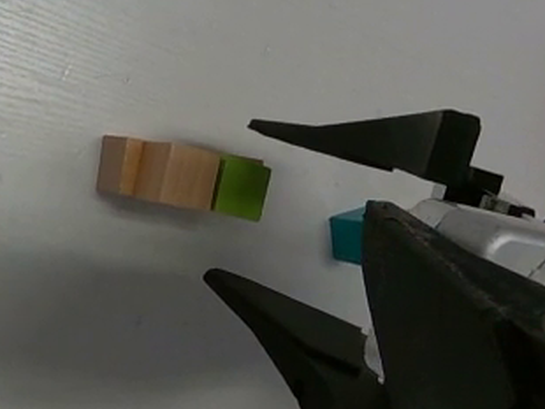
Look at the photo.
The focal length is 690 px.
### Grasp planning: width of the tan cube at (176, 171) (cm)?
About 3.3 centimeters across.

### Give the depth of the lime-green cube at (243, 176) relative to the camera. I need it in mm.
Somewhere near 300 millimeters.

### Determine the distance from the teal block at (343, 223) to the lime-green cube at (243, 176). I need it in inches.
Estimated: 4.3 inches.

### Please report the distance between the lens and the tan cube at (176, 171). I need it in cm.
It's about 28.4 centimeters away.

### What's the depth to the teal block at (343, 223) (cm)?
I'd estimate 38.5 centimeters.

